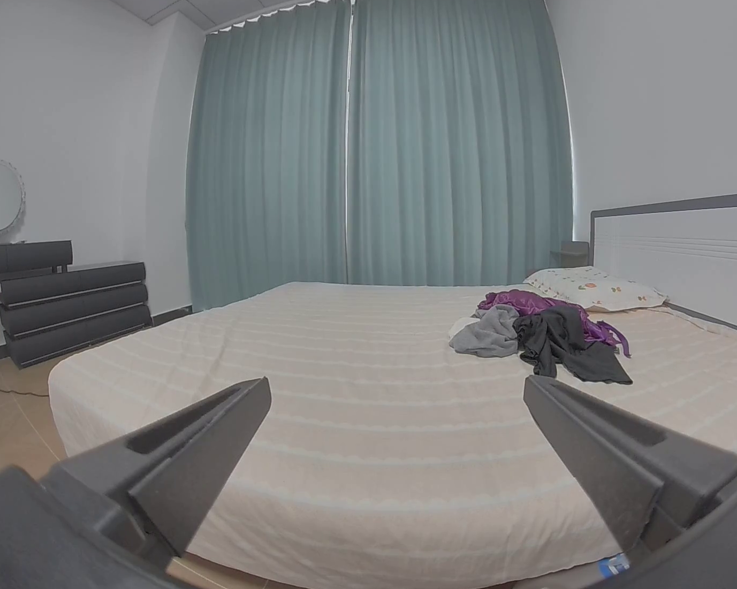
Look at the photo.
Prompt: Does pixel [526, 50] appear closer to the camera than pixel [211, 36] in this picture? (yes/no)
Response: Yes

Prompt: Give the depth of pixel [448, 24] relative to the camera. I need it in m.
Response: About 1.47 meters

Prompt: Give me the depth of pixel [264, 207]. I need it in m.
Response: About 2.12 meters

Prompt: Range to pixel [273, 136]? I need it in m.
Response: About 1.97 meters

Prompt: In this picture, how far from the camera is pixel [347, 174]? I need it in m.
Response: About 1.91 meters

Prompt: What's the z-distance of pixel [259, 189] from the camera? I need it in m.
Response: About 2.10 meters

